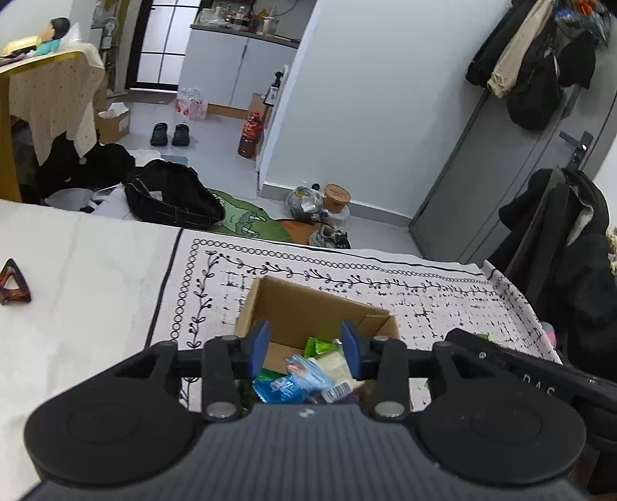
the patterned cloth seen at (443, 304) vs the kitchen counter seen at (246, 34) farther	the kitchen counter
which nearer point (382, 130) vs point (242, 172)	point (382, 130)
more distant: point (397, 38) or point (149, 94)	point (149, 94)
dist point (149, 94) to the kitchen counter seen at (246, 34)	1.14 m
